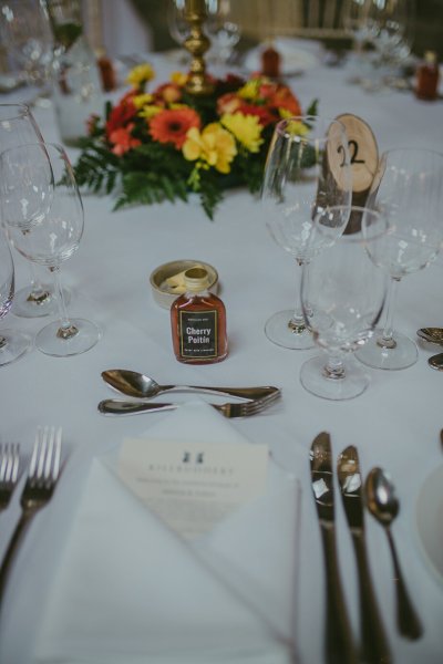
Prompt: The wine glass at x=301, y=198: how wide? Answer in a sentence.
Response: From the image, the width of the wine glass at x=301, y=198 is estimated at 8.9 cm.

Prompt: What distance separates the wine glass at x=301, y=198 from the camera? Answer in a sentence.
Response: The estimated depth of the wine glass at x=301, y=198 from the camera is 91.6 cm.

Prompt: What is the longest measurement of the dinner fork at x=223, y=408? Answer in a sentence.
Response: Measured along its longest side, the dinner fork at x=223, y=408 is about 17.0 cm.

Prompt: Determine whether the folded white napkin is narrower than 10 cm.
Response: Nope.

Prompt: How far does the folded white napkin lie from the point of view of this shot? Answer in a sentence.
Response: From the viewpoint of this photo, the folded white napkin is 65.6 cm away.

